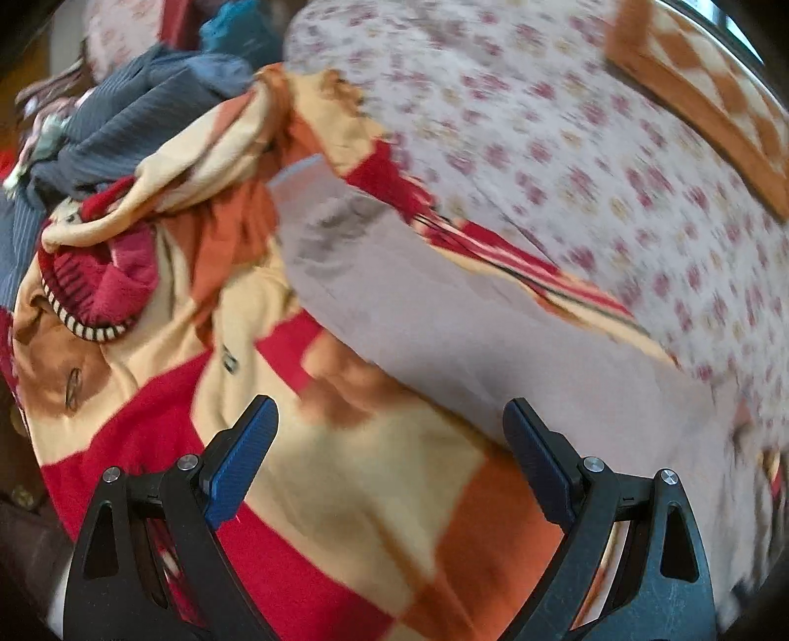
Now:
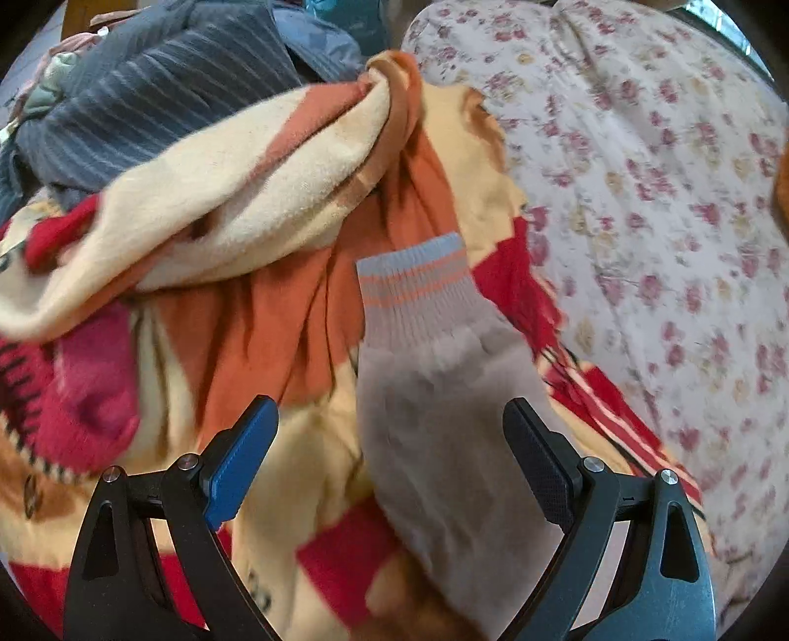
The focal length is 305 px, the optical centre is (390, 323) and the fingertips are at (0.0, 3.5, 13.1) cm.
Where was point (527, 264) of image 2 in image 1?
[395, 170]
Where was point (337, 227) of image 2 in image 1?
[251, 167]
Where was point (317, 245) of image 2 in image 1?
[243, 178]
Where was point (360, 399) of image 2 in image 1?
[284, 256]
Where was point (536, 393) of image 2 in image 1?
[413, 239]
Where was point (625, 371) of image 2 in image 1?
[498, 219]
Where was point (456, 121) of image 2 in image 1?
[317, 95]
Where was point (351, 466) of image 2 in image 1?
[286, 295]
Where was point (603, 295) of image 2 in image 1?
[459, 172]
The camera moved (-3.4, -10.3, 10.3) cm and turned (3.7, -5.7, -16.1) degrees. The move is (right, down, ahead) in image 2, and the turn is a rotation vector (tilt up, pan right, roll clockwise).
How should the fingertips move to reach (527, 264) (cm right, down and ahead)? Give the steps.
Match in image 1: (395, 170)
Lens distortion: too large to triangulate
Estimated depth ~ 25.3 cm
Right of the camera ~ 12.4 cm
Down from the camera ~ -5.4 cm
Offset = (right, down, depth) - fingertips = (12.4, -5.4, 25.3) - (0.0, 3.5, 13.1) = (12.4, -8.9, 12.2) cm
If I closed now, would that point be between the fingertips? no
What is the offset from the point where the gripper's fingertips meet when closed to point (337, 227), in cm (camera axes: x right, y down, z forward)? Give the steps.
Match in image 1: (251, 167)
Lens distortion: too large to triangulate
Estimated depth ~ 14.4 cm
Right of the camera ~ -2.6 cm
Down from the camera ~ -4.8 cm
Offset = (right, down, depth) - fingertips = (-2.6, -4.8, 14.4) - (0.0, 3.5, 13.1) = (-2.6, -8.3, 1.3) cm
If I closed now, would that point be between the fingertips? no
